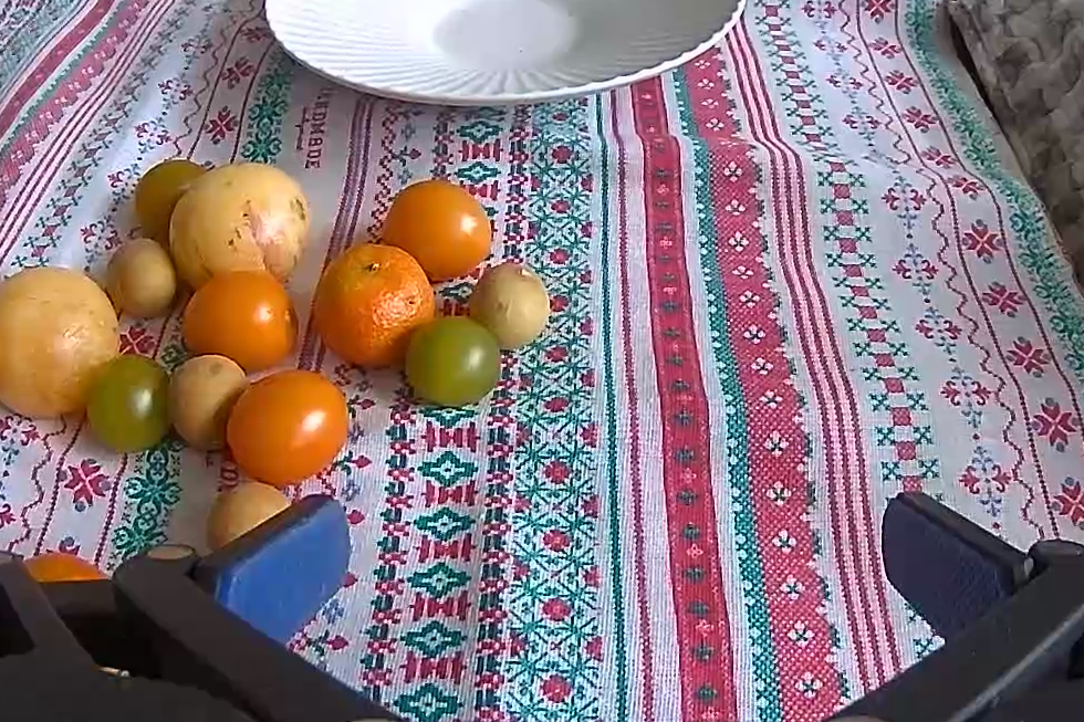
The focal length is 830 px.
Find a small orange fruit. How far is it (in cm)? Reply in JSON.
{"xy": [373, 299], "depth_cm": 23.7}
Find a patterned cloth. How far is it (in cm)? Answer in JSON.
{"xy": [815, 299], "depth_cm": 27.9}
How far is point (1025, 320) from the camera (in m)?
0.276
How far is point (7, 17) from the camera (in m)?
0.381
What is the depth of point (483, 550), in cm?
21.3
